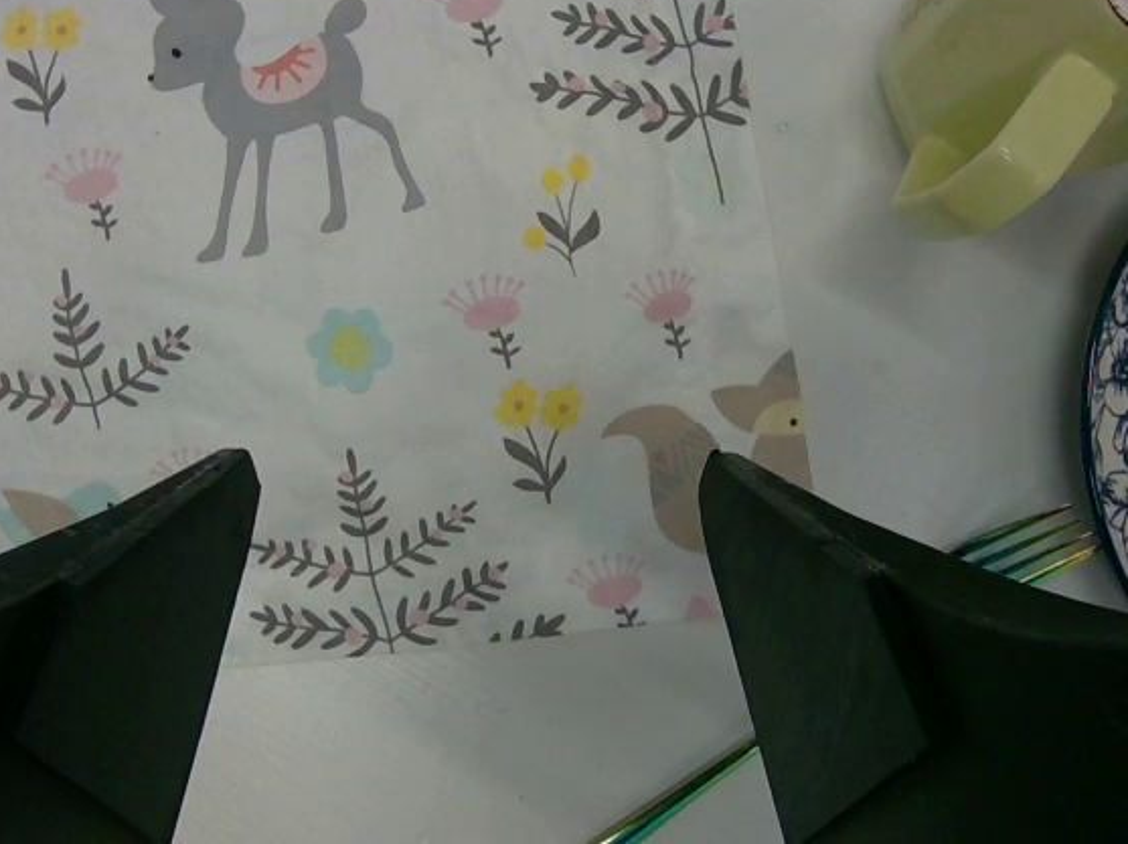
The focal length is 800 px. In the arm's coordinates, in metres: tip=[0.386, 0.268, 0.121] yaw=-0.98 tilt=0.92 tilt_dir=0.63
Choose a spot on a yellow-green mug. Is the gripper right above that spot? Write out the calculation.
Yellow-green mug: pixel (1007, 55)
Spot straight below the gripper: (498, 441)
Offset right in the picture ≈ 0.121 m
Offset up in the picture ≈ 0.089 m
Picture right, in the arm's axes = (cos(yaw), sin(yaw)) = (cos(-0.98), sin(-0.98)) = (0.557, -0.830)
Picture up, in the arm's axes = (-sin(yaw), cos(yaw)) = (0.830, 0.557)
Move = offset right × picture right + offset up × picture up = 0.121 × (0.557, -0.830) + 0.089 × (0.830, 0.557) = (0.141, -0.051) m
Goal = tip + move = (0.386, 0.268) + (0.141, -0.051) = (0.527, 0.217) m
Distance to move = √(0.141² + (-0.051)²) = 0.150 m
Lined up (within 0.02 m)? 0.150 ≥ 0.02, so no
